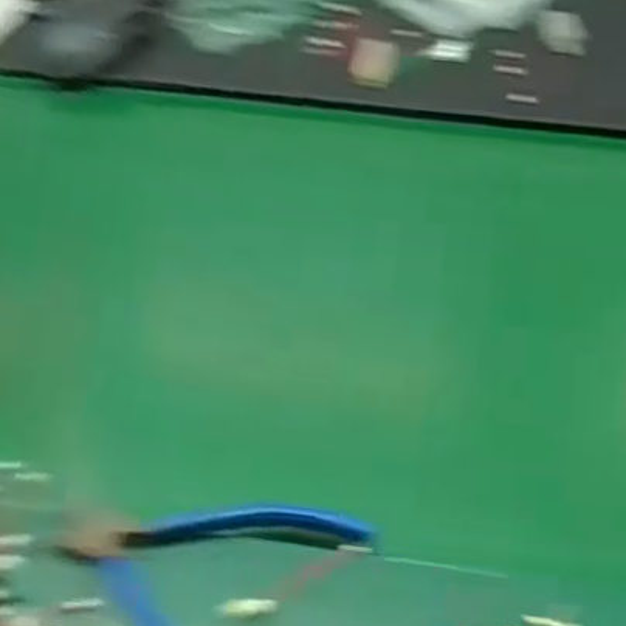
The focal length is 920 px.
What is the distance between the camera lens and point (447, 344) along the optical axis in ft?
3.398

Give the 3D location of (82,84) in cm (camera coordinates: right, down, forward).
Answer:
(-19.0, -18.9, 76.8)

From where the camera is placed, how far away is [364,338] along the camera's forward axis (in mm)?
1044

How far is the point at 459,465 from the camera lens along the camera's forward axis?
1007 millimetres

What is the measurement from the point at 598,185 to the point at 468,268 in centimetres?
16.9

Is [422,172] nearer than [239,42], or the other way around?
[239,42]

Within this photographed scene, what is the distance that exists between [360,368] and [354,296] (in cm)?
8.2

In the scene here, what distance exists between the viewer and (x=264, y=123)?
1017mm

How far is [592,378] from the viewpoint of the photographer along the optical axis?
0.974 m

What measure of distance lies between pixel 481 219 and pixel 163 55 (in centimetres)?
41.9

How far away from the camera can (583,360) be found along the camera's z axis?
982 millimetres

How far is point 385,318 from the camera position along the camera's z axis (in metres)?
1.046

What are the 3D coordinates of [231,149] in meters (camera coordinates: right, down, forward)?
(-0.089, -0.179, 1.009)

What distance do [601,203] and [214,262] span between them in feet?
1.411

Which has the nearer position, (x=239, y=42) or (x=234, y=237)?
(x=239, y=42)

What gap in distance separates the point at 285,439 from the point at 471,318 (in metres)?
0.248

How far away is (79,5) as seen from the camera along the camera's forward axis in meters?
0.765

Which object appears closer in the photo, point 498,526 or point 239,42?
point 239,42

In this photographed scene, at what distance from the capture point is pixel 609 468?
3.108ft

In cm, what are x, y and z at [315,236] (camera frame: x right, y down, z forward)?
(0.3, -8.7, 104.4)

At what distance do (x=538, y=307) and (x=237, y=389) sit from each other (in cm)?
34.5
